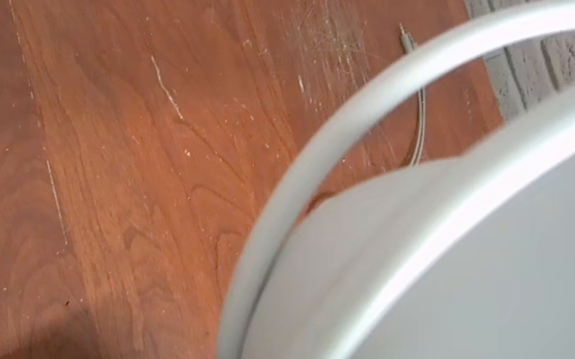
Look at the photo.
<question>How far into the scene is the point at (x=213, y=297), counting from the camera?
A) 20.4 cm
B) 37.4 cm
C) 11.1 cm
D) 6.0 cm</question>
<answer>B</answer>
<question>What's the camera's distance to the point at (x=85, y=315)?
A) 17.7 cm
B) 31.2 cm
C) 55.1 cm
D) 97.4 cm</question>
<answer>B</answer>
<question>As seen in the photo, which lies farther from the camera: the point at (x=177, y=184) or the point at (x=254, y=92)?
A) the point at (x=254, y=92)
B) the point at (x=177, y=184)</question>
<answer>A</answer>
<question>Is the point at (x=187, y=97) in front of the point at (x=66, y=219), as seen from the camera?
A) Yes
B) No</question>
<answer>B</answer>
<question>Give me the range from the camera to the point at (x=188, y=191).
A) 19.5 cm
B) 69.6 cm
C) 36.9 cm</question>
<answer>C</answer>
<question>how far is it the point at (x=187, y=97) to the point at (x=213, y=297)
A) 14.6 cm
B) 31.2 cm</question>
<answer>A</answer>
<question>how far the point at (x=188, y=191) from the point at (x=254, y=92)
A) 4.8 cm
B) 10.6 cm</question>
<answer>B</answer>
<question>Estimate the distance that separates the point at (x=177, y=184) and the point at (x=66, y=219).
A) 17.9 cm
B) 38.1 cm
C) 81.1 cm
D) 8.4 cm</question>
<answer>D</answer>
